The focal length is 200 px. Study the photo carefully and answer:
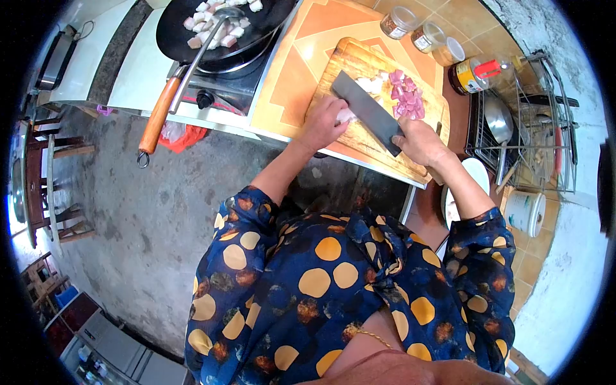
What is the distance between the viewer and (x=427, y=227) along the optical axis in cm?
53.9

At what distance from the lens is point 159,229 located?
41.12 inches

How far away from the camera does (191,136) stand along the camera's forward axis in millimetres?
843

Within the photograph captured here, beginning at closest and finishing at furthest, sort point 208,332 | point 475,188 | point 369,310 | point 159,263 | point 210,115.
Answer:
point 208,332 → point 369,310 → point 475,188 → point 210,115 → point 159,263

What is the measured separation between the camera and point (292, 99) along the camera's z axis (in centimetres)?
41.3

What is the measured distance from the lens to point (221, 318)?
5.73 inches

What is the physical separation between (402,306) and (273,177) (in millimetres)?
272

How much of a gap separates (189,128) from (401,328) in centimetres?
105.2

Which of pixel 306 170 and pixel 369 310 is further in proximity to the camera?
pixel 306 170

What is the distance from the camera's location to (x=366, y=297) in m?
0.176

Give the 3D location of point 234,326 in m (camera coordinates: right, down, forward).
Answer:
(-0.073, 0.130, 0.141)

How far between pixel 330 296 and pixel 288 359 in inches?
3.06

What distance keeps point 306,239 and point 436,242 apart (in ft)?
1.439

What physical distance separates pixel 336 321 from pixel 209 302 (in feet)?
0.417

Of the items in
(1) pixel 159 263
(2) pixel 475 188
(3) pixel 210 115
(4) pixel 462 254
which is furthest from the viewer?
(1) pixel 159 263

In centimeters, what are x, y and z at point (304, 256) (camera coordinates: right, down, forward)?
(-0.8, 7.5, 20.9)

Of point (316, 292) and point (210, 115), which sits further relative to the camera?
point (210, 115)

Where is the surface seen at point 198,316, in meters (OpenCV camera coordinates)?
(-0.108, 0.122, 0.135)

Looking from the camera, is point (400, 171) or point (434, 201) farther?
point (434, 201)

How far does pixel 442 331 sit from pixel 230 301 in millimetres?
222

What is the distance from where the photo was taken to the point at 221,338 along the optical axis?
0.417 feet

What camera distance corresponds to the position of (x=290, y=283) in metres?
0.178

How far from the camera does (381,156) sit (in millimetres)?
442
